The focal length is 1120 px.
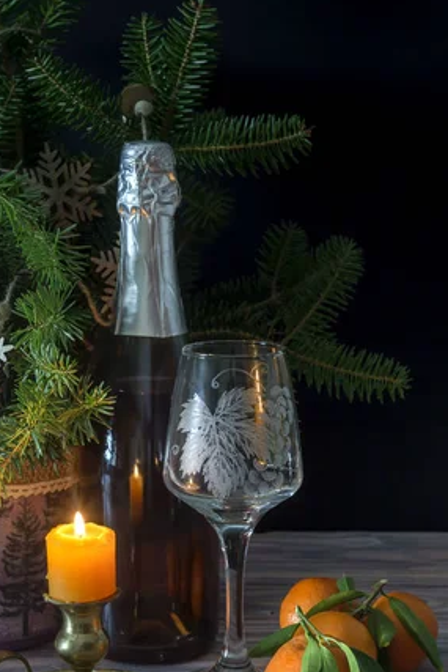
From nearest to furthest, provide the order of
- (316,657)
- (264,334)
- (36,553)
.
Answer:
(316,657)
(36,553)
(264,334)

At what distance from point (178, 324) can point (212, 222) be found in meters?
0.24

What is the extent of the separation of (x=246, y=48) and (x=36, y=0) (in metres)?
0.26

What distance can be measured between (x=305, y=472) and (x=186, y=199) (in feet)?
1.13

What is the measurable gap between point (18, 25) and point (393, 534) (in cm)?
65

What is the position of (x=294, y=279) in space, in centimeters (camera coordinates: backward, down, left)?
(-108, -5, -7)

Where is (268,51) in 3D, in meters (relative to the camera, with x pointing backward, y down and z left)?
(-1.19, -0.30, -0.05)

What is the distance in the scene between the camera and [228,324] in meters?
1.04

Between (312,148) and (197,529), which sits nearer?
(197,529)

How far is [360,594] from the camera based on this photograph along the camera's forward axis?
823mm

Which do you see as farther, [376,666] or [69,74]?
[69,74]

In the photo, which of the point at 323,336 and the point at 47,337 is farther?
the point at 323,336

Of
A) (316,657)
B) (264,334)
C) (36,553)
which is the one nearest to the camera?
(316,657)

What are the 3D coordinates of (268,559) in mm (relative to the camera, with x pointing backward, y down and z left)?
(-1123, 224, -44)

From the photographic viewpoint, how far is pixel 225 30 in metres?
1.18

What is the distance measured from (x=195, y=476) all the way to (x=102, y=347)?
0.21 metres

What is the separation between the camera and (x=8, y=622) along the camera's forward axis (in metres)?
0.88

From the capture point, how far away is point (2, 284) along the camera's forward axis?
36.7 inches

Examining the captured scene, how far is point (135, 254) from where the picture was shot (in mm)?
881

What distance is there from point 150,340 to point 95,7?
43cm

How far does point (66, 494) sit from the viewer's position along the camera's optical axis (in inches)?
35.3

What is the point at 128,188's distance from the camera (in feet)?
2.82

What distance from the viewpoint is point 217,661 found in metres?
0.83
